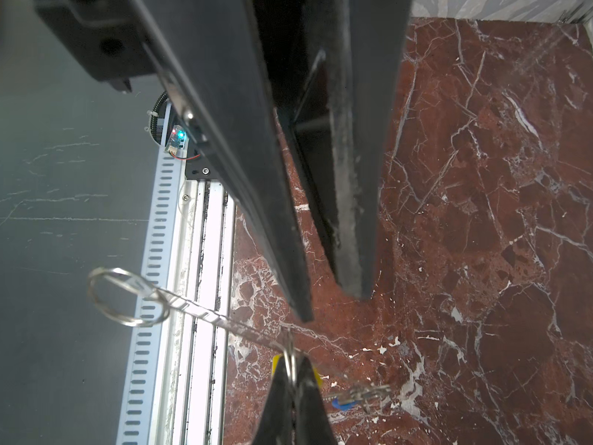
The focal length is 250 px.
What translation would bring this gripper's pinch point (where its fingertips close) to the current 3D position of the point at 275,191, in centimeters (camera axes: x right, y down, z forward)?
(-0.1, -5.7, -3.9)

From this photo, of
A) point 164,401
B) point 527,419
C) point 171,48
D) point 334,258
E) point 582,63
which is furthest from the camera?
point 582,63

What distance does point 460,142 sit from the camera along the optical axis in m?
0.46

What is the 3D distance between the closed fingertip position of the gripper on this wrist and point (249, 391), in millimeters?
297

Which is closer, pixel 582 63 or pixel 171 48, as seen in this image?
pixel 171 48

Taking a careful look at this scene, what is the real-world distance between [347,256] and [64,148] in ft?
1.74

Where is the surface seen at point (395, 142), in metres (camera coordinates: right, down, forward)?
(0.174, -0.132, 0.447)

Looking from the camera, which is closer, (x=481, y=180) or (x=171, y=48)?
(x=171, y=48)

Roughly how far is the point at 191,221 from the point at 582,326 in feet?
2.00

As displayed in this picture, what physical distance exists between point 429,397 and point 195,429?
31.7cm

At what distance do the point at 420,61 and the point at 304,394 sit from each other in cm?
59.1

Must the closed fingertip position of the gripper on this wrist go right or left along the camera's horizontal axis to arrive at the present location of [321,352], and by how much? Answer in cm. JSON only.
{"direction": "right", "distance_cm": 3.8}

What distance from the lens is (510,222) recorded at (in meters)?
0.42

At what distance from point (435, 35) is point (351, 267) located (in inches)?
24.94

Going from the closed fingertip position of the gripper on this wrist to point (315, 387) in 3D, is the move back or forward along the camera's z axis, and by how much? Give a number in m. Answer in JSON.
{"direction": "back", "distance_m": 0.018}

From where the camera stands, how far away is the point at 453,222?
0.41 meters

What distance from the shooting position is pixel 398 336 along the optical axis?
366 mm

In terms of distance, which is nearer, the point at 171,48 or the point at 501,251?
the point at 171,48

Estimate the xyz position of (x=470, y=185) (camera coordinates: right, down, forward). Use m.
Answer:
(0.294, -0.058, 0.434)

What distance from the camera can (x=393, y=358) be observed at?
0.36m

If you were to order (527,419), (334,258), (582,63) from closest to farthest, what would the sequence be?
(334,258)
(527,419)
(582,63)

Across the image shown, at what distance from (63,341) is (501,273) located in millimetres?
647

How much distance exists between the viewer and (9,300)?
1.118 feet

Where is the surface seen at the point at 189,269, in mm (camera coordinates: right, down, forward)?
(-160, 66, 370)

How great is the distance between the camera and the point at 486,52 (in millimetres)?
511

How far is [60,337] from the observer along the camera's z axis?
33.4 centimetres

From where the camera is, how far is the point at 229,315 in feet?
1.17
